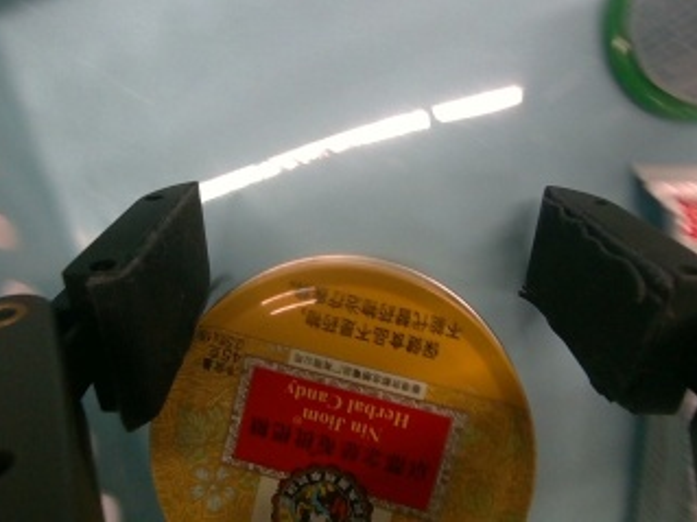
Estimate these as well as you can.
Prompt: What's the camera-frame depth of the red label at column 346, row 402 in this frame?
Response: 0.079 meters.

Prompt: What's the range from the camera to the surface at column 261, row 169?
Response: 0.103 meters.

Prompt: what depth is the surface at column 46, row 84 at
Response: 0.100 meters.

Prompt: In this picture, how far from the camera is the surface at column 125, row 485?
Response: 0.090 meters.

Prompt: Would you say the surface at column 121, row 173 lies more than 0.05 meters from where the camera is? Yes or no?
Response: Yes.

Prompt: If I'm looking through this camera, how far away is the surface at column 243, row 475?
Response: 0.082 meters.

